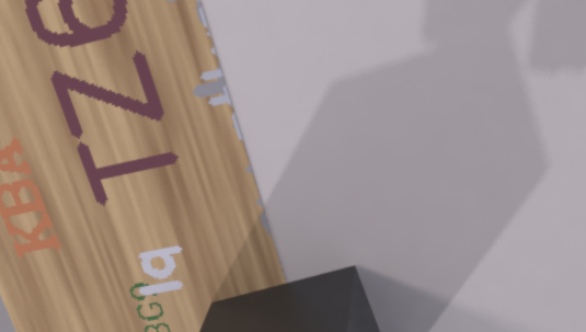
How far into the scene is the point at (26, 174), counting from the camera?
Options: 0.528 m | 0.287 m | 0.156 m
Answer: 0.156 m
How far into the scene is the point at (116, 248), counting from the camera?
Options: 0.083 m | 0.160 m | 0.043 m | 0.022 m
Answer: 0.160 m
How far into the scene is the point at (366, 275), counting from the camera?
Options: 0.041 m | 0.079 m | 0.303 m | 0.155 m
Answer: 0.155 m
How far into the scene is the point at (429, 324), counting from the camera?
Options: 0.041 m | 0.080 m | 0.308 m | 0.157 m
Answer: 0.157 m
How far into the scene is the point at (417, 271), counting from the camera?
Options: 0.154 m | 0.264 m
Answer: 0.154 m
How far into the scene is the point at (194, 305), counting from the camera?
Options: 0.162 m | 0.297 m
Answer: 0.162 m
